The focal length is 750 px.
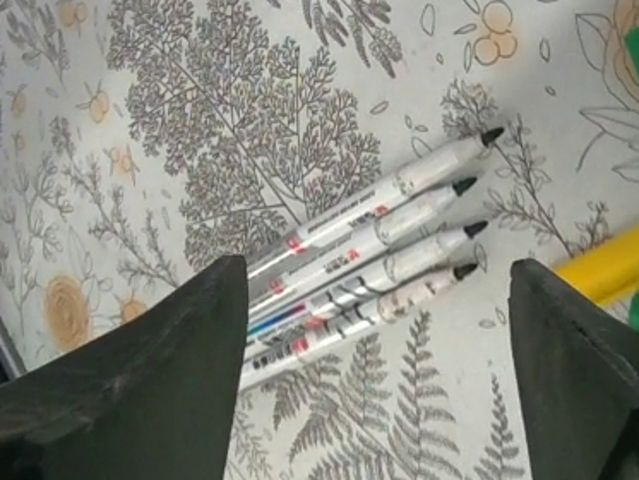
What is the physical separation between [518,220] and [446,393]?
0.061 metres

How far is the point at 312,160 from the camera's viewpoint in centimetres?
25.3

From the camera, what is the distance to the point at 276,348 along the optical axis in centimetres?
26.5

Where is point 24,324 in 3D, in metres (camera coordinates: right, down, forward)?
(-0.151, 0.043, 0.400)

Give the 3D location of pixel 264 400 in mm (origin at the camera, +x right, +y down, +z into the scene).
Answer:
(-20, 60, 287)

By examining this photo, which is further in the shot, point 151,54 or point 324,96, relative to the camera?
point 151,54

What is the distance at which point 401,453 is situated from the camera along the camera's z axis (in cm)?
24.6

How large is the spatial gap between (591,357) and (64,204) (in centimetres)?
31.2

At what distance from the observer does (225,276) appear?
0.130 metres

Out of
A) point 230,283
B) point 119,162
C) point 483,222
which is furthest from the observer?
point 119,162

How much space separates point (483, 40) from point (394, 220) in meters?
0.060

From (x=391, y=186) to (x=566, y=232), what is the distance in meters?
0.054

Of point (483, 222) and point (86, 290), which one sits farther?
point (86, 290)

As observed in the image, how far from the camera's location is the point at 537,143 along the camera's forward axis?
0.198 metres

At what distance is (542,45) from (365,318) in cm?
9.9

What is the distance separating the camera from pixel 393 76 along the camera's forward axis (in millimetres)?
226

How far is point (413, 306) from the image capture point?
22.7 cm

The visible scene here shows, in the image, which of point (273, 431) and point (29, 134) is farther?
point (29, 134)

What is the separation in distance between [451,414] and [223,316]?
125 millimetres

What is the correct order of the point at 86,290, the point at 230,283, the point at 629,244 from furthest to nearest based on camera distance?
1. the point at 86,290
2. the point at 629,244
3. the point at 230,283

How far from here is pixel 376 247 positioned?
9.12 inches

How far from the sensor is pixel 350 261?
0.782 ft

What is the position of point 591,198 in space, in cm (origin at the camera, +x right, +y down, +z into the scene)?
(7.2, -1.1, 19.0)
